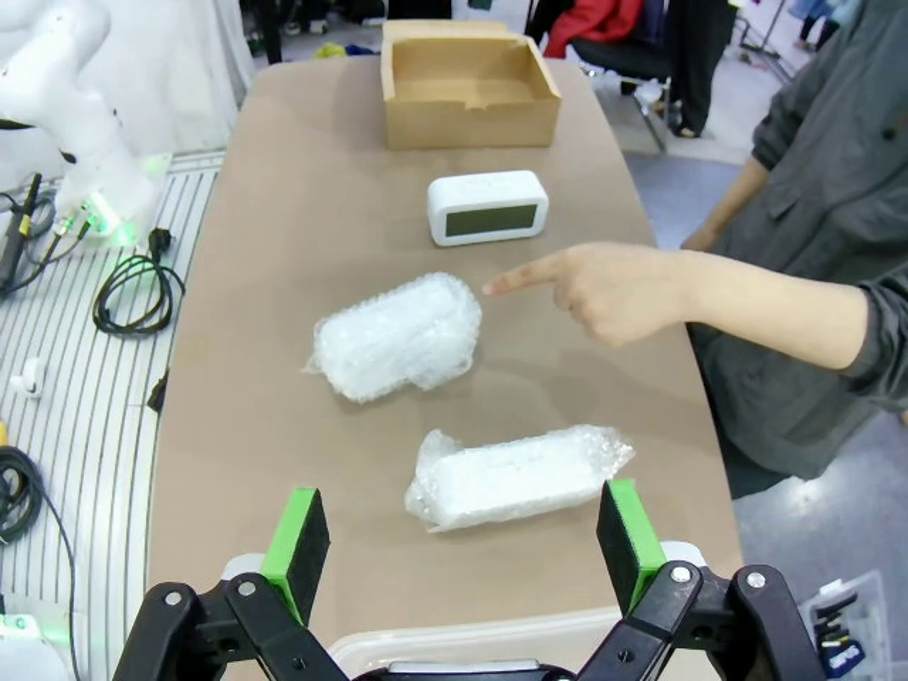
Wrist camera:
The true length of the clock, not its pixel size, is 138 mm.
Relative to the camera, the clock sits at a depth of 565 mm.
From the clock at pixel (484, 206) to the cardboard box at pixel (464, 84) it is 356 mm.
